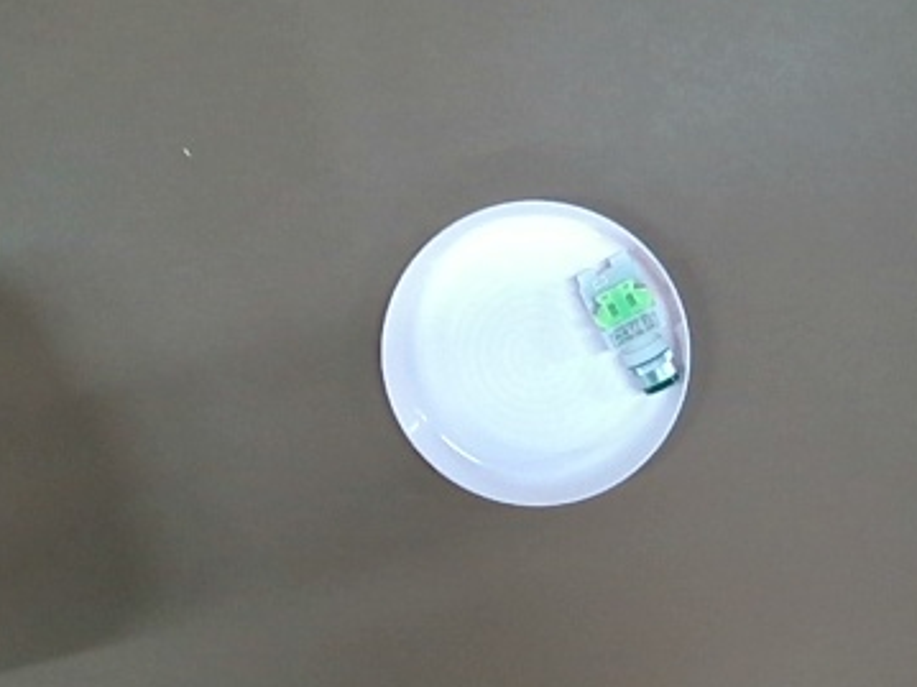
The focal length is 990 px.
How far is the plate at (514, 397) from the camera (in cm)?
59.0
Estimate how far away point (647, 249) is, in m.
0.591
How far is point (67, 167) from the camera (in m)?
0.571
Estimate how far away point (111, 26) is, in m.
0.551
